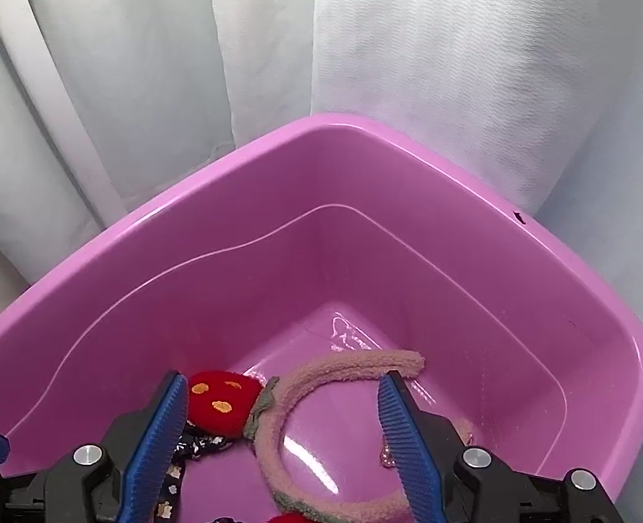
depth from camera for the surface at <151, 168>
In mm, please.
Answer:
approx. 354 mm
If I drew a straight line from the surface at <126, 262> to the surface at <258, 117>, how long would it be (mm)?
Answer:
approx. 163 mm
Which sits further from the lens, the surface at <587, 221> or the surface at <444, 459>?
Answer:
the surface at <587, 221>
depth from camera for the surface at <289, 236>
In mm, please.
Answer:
approx. 270 mm
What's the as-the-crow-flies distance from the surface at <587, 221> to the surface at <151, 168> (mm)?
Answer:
approx. 375 mm
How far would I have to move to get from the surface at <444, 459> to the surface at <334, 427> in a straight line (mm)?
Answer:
approx. 233 mm
